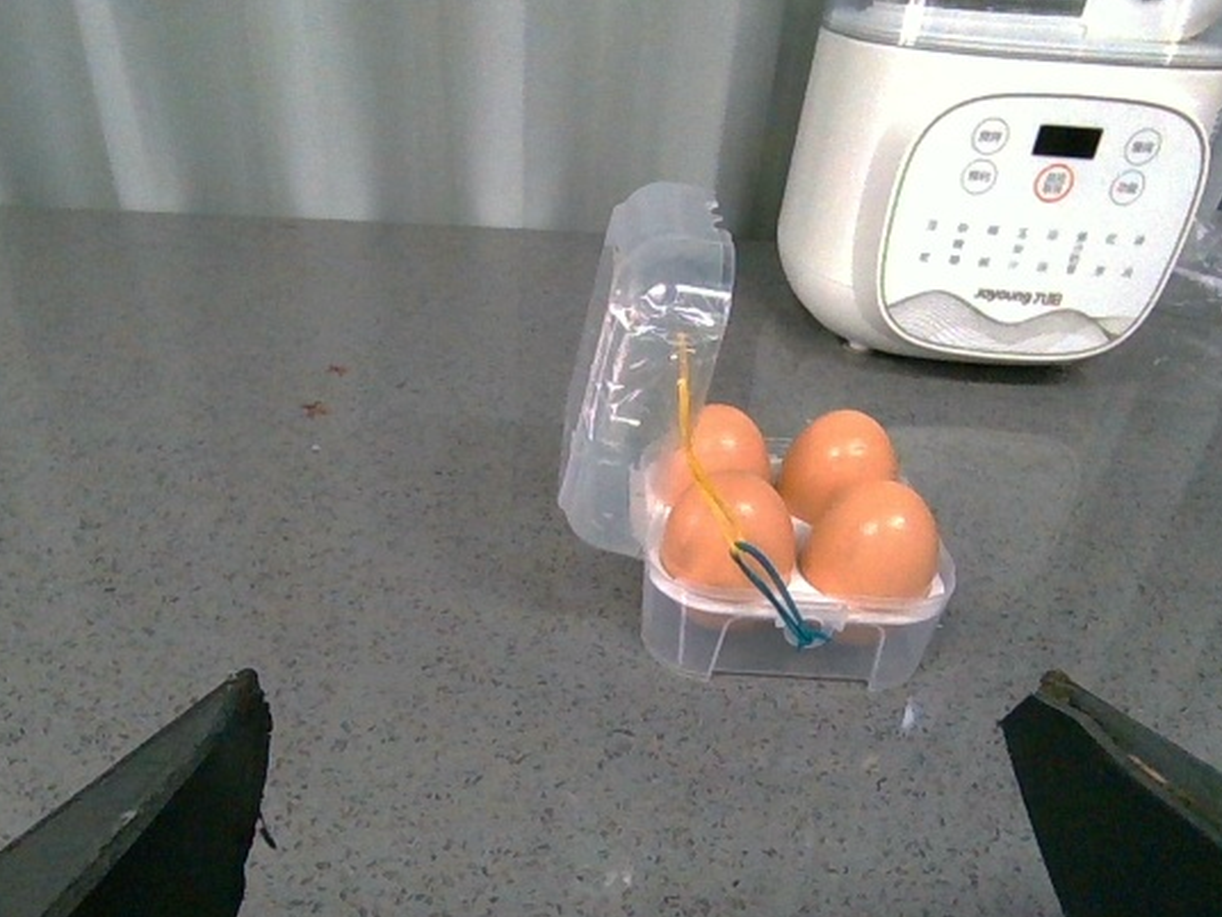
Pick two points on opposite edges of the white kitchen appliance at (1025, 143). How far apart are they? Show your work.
Physical size ≈ 20.4 cm
Edges: (805, 97), (1202, 180)
Size in the image = √((1202 - 805)² + (180 - 97)²) = 406 px
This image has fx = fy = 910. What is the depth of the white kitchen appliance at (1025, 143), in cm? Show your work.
Distance = focal length · physical size / size in the image = 910 · 20.4 / 406 = 45.7 cm
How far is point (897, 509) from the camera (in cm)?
28.0
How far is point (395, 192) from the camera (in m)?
0.735
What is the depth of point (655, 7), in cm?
65.9
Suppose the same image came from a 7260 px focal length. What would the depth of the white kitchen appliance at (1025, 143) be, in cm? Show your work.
Distance = focal length · physical size / size in the image = 7260 · 20.4 / 406 = 364.8 cm
